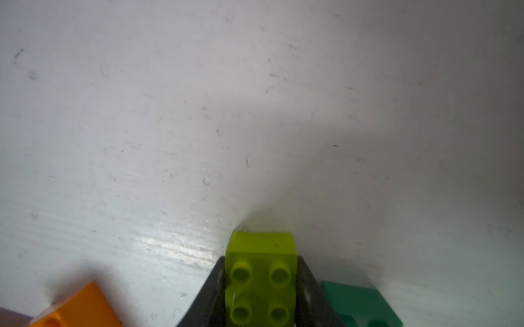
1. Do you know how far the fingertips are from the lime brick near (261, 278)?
17 mm
